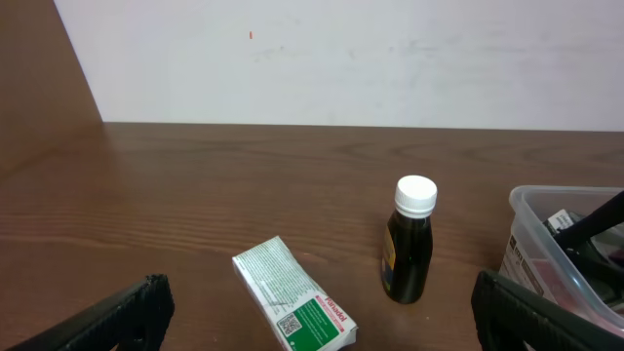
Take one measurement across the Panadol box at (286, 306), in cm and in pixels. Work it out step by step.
True span: about 4.5 cm
Edges: (269, 322), (314, 282)
Apparent span = sqrt((314 - 269)^2 + (322 - 282)^2) = 60 px
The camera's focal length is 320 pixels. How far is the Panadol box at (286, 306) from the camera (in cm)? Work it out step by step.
Depth = focal length * true span / apparent span = 320 * 4.5 / 60 = 24.0 cm
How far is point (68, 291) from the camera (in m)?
0.299
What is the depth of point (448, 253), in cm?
32.3
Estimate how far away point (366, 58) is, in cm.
53.4
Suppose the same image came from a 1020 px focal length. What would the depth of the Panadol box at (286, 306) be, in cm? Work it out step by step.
Depth = focal length * true span / apparent span = 1020 * 4.5 / 60 = 76.5 cm
